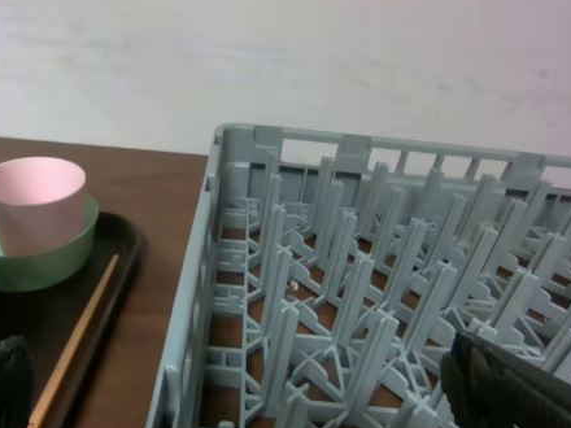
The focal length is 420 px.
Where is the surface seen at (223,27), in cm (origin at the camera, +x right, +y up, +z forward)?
(-7.8, 23.2, 52.0)

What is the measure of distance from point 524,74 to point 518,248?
260 mm

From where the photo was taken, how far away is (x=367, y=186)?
0.454m

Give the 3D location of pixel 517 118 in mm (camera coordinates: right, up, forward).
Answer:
(311, 129, 614)

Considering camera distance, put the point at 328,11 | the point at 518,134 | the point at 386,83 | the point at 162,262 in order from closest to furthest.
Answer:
1. the point at 162,262
2. the point at 328,11
3. the point at 386,83
4. the point at 518,134

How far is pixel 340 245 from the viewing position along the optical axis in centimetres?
34.1

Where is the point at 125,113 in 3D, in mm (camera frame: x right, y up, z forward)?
(-223, 140, 562)

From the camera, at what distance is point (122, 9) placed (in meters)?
0.498

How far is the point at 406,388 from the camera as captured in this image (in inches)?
11.26

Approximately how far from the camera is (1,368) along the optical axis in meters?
0.077

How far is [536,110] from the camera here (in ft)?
2.005

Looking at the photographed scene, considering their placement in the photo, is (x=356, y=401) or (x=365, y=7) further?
(x=365, y=7)

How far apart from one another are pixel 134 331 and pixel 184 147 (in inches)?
13.68

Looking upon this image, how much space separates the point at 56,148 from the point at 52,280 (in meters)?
0.302

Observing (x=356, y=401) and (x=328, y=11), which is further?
(x=328, y=11)

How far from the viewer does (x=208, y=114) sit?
57.3 centimetres

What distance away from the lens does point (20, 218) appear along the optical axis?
27.4cm

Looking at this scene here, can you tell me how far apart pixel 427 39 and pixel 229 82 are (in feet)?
0.834

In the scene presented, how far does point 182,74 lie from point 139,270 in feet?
0.977

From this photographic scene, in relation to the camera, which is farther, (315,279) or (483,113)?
(483,113)

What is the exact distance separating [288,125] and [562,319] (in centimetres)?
37.6

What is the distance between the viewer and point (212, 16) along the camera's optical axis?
0.513 metres

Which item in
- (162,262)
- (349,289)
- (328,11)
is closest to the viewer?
(349,289)
